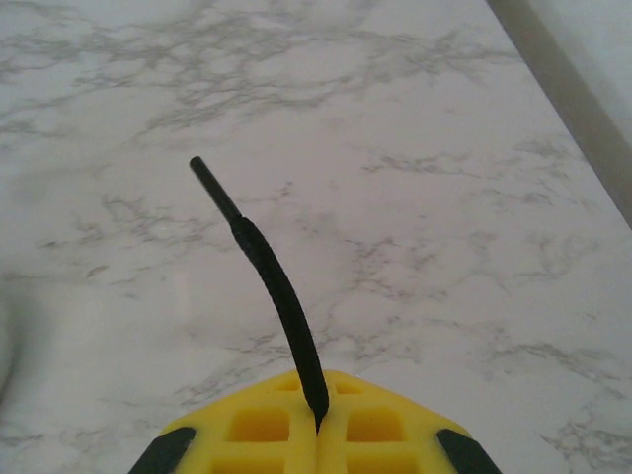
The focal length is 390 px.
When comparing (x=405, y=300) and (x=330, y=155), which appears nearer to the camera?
(x=405, y=300)

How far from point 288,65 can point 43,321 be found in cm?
29.9

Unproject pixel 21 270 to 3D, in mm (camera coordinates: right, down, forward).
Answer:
(-210, 21, 275)

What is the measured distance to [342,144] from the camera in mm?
339

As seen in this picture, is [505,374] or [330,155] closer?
[505,374]

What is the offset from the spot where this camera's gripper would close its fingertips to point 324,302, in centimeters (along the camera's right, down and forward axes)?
(0.6, 0.8, 18.3)

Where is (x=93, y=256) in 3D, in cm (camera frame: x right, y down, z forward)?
(-16.2, 1.2, 28.2)

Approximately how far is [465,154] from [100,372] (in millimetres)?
329

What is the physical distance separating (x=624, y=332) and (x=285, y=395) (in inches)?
12.12

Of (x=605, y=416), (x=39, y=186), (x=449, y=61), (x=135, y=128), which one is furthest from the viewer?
(x=449, y=61)

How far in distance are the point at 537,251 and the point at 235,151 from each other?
0.846ft

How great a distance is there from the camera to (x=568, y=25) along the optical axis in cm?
41.1

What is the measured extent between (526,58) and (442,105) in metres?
0.138

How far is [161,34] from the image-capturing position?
38.7cm

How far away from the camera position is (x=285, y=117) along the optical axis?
349mm

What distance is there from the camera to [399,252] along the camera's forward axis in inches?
11.68

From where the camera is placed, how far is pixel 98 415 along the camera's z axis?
0.237m

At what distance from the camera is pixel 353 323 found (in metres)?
0.271

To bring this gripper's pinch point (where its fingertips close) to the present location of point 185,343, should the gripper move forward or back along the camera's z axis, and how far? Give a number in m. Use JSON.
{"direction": "forward", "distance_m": 0.166}

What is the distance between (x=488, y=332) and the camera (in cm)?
27.3

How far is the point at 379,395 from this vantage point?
76mm

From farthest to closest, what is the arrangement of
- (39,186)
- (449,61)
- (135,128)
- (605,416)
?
(449,61) → (135,128) → (39,186) → (605,416)

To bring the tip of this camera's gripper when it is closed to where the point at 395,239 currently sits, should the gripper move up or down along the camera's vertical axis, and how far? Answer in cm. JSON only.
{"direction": "up", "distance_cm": 3.7}

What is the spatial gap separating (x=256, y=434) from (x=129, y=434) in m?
0.206

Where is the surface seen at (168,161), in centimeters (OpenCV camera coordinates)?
(-12.2, -6.5, 32.2)

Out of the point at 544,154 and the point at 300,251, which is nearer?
the point at 300,251

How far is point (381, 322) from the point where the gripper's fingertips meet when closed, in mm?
186
